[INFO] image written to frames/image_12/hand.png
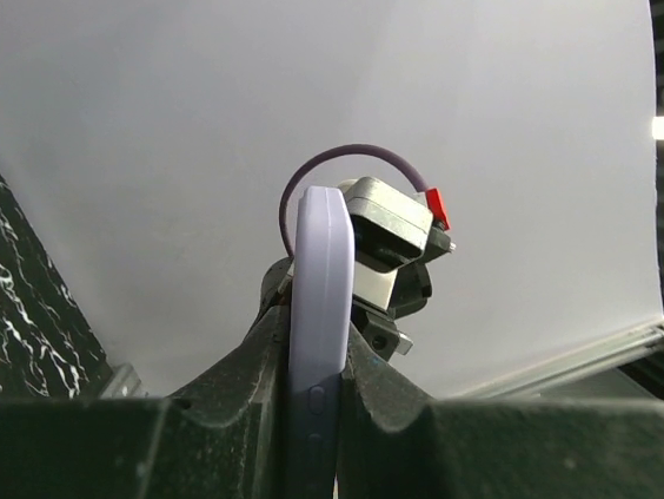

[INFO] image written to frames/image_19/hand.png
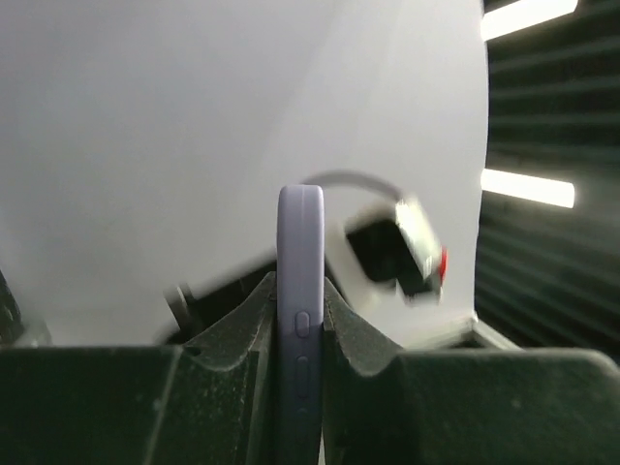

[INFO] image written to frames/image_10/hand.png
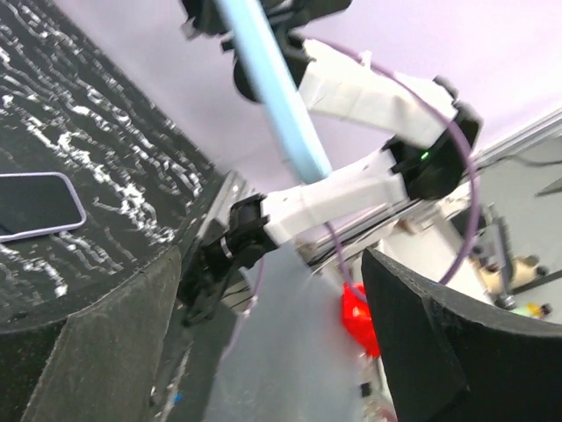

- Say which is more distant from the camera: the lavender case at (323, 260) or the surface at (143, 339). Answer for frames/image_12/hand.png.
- the surface at (143, 339)
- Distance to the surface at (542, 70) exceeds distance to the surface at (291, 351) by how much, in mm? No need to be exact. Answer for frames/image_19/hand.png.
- 2169 mm
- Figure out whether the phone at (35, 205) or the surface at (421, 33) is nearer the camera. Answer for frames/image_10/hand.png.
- the phone at (35, 205)
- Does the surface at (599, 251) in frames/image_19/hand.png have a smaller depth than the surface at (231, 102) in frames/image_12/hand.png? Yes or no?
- no
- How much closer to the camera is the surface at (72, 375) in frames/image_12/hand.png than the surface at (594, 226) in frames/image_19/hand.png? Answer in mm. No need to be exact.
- 1504 mm
